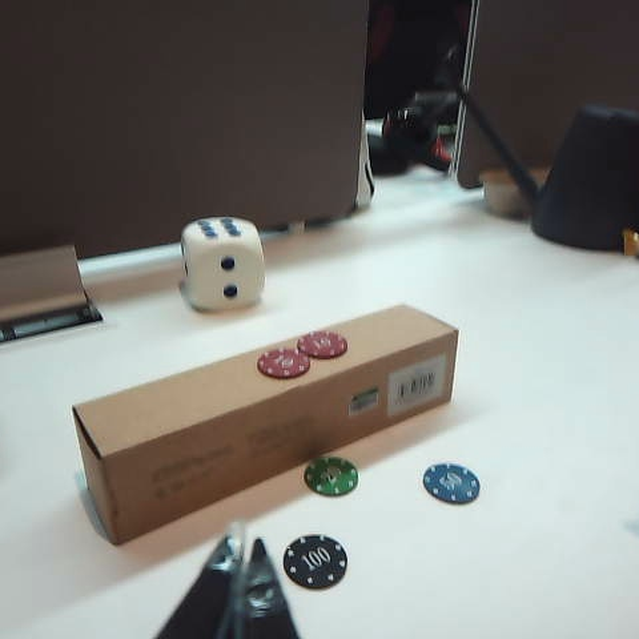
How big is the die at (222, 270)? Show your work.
Real size ≈ 10.7 cm
Endpoints: (222, 217), (222, 309)
Apparent size = 309 - 217 = 92 px
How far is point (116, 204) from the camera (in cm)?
73.0
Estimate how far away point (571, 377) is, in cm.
54.6
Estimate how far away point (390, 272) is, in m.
0.764
